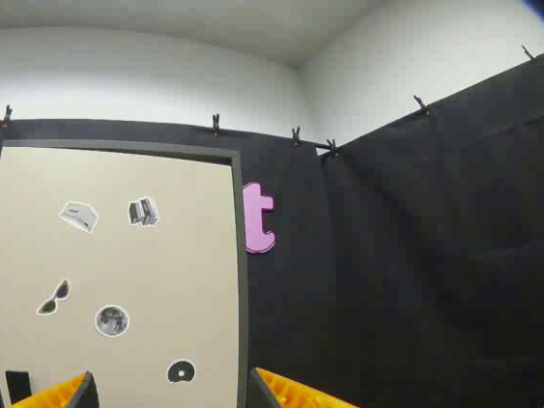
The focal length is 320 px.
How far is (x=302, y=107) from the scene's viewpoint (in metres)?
2.10

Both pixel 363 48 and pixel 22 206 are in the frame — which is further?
pixel 363 48

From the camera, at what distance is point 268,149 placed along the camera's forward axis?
1260 mm

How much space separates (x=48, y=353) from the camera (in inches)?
10.27

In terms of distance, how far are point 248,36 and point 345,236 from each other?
64.43 inches

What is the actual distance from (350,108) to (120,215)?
5.743 feet

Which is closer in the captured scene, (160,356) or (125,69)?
(160,356)

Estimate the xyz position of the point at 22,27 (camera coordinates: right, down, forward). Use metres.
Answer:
(-1.359, -1.381, 1.217)

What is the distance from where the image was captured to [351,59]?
180.8cm

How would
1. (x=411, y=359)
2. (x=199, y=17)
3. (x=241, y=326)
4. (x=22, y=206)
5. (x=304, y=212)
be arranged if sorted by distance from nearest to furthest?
(x=22, y=206), (x=241, y=326), (x=411, y=359), (x=304, y=212), (x=199, y=17)

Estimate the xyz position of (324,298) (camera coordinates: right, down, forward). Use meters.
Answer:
(0.214, 0.395, 1.150)

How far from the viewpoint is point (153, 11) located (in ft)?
5.00

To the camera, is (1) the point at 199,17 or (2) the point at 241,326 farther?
(1) the point at 199,17

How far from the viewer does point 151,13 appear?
5.037ft

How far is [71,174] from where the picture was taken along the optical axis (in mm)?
348

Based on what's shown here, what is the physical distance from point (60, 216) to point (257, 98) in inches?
69.66

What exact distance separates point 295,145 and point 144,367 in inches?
46.36

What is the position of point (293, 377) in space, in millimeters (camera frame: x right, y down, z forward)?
(120, 690, 977)

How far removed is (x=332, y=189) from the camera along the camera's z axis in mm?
1355

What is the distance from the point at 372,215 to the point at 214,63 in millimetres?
1433

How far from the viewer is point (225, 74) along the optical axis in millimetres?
1842

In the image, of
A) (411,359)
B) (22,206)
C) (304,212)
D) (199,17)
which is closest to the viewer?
(22,206)

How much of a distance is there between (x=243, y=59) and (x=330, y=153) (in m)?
1.14
